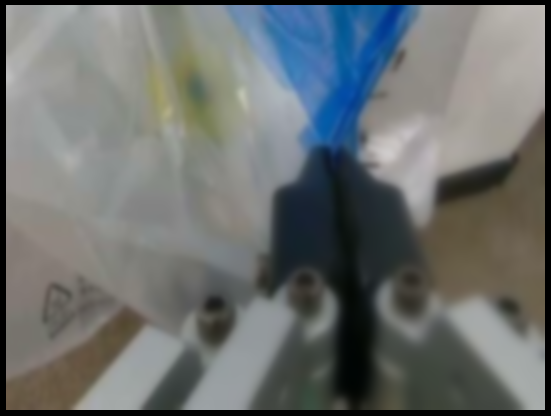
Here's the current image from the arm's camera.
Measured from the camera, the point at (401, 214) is eleven centimetres away.
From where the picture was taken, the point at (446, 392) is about eight centimetres away.
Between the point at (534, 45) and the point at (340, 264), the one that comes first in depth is the point at (340, 264).
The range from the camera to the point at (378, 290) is nine centimetres.
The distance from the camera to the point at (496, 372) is seven centimetres.
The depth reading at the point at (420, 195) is thirty-eight centimetres.
